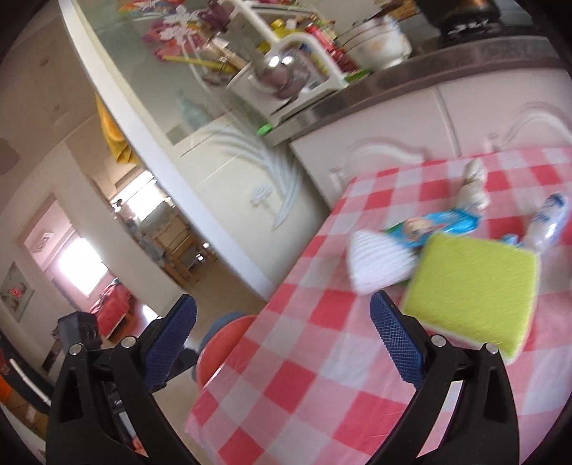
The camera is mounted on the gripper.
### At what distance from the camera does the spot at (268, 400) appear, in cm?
Maybe 20.5 centimeters.

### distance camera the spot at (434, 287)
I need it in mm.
Approximately 145 millimeters.

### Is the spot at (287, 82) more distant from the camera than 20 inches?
no

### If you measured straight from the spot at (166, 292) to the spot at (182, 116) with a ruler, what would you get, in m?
Looks like 2.182 meters.

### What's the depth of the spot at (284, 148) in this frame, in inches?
The camera is 25.5 inches from the spot at (284, 148).

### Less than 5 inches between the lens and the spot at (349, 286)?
no

